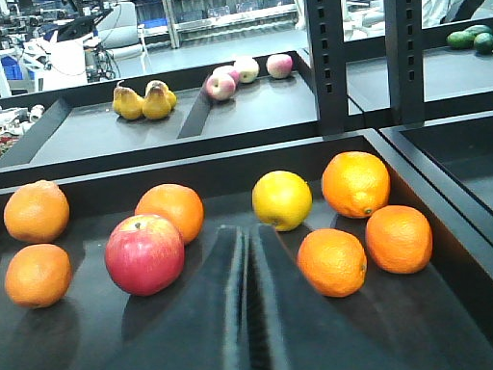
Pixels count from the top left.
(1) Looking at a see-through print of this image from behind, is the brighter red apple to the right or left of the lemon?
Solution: Right.
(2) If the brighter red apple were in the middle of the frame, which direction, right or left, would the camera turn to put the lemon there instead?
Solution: Right.
